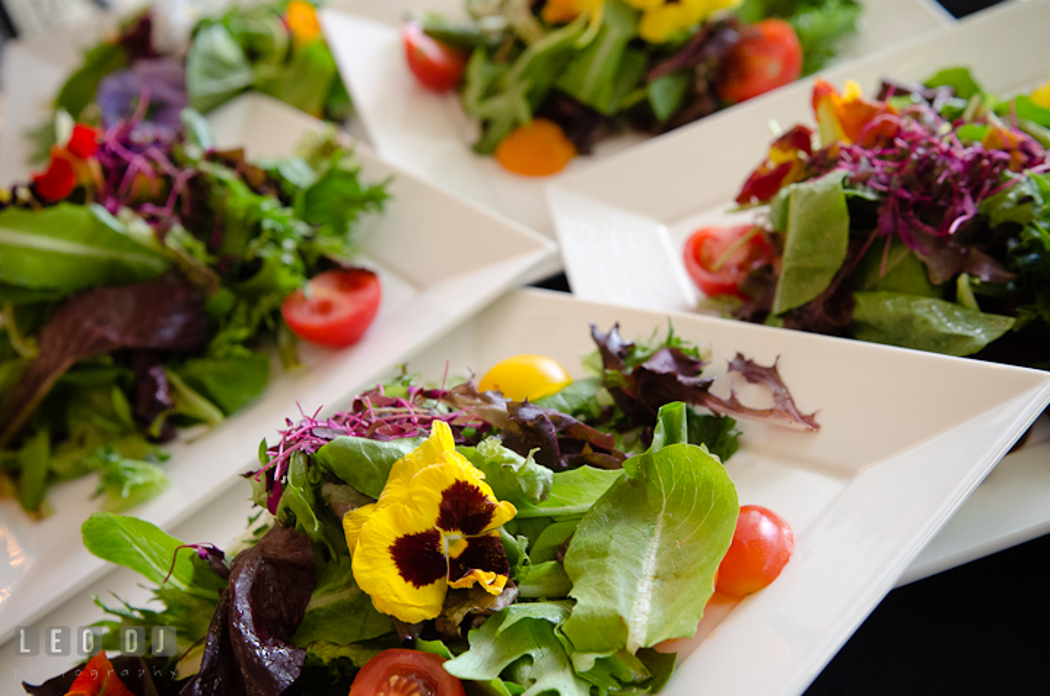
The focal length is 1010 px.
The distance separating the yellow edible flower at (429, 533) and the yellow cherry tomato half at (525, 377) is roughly 89 mm.
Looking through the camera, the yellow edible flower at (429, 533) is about 268 mm away.
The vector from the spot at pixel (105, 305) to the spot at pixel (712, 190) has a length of 270 mm.
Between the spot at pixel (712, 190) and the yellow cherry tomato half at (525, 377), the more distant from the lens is the spot at pixel (712, 190).
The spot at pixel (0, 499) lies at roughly 418 mm from the camera.
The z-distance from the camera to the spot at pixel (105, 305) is 431 mm.
